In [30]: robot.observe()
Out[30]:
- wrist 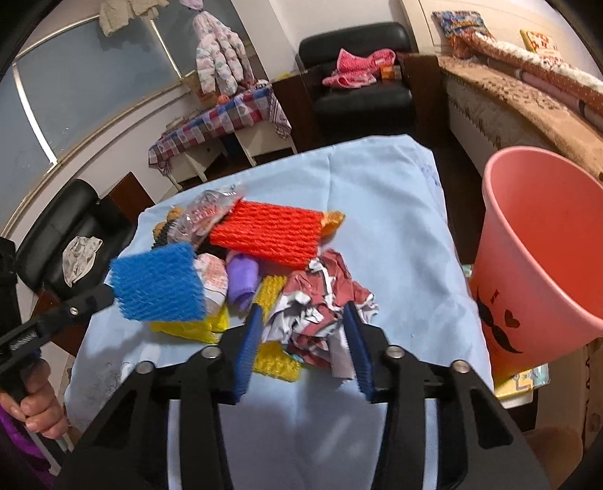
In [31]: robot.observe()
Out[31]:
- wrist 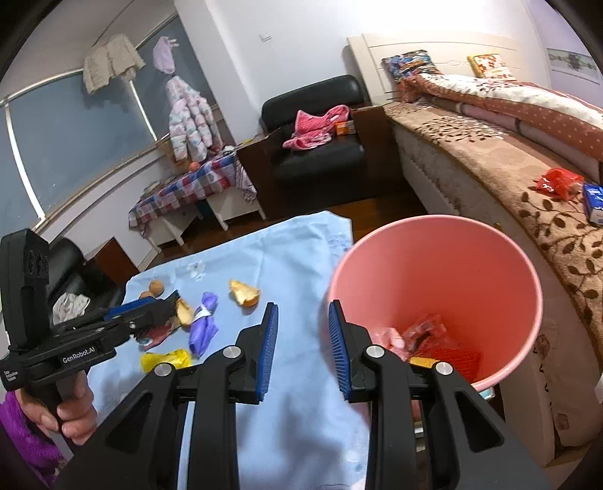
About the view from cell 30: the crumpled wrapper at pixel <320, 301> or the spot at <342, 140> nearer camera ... the crumpled wrapper at pixel <320, 301>
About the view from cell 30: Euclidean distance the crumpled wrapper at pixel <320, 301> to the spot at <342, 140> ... 130 centimeters
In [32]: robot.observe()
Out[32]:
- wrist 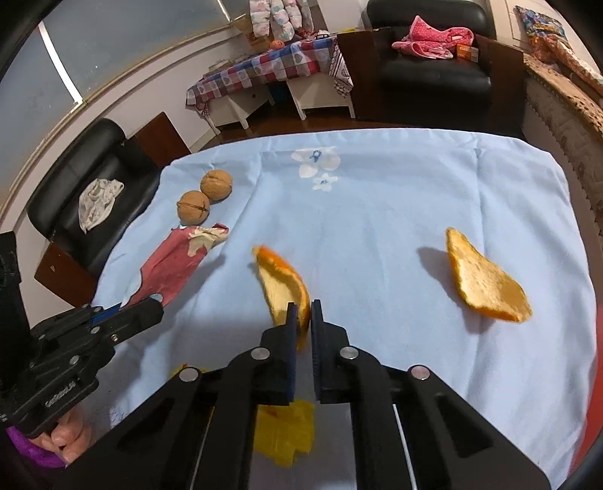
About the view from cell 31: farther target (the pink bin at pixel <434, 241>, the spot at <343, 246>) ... the spot at <343, 246>
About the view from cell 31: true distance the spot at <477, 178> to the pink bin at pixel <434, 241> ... 28 centimeters
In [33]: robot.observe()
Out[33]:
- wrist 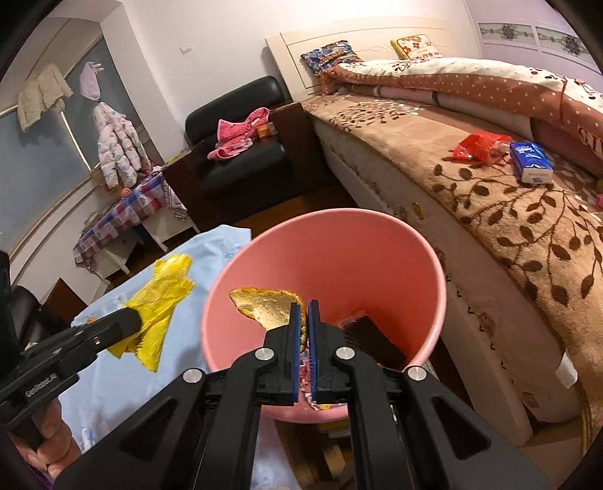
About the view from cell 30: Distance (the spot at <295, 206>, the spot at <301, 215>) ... 6 centimeters
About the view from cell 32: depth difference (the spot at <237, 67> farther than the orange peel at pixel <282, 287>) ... 98 centimeters
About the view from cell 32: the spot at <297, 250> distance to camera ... 17 centimeters
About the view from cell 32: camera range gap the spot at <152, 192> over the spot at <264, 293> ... 66 centimeters
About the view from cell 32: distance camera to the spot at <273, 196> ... 21 centimeters
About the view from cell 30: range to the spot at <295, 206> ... 27 centimeters
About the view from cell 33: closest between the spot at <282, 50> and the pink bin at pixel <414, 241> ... the pink bin at pixel <414, 241>
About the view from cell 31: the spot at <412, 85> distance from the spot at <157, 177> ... 248 centimeters
